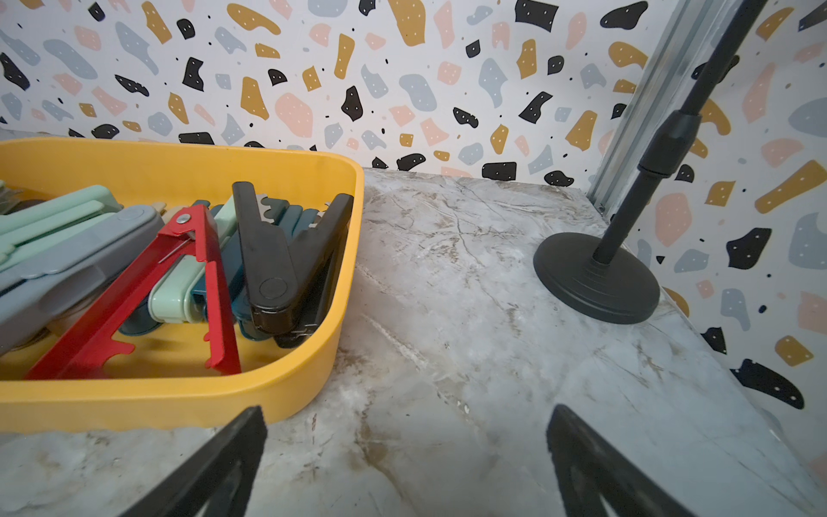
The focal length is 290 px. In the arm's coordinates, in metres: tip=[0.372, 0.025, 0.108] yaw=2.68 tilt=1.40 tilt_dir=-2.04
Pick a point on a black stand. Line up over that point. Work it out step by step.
Black stand: pixel (598, 278)
Where the gripper would land: (396, 515)
Offset right in the image ≈ 0.185 m
Offset up in the image ≈ 0.166 m
Image right, in the arm's axes = (cos(yaw), sin(yaw)) = (cos(2.68), sin(2.68)) = (-0.895, 0.445)
Image up, in the arm's axes = (-sin(yaw), cos(yaw)) = (-0.445, -0.895)
Move = offset right × image right + offset up × image up = 0.185 × (-0.895, 0.445) + 0.166 × (-0.445, -0.895) = (-0.239, -0.066) m
Goal = tip + move = (0.372, 0.025) + (-0.239, -0.066) = (0.133, -0.041) m
Distance to move = √((-0.239)² + (-0.066)²) = 0.248 m
Lined up before the move (within 0.02 m)? 0.248 ≥ 0.02, so no
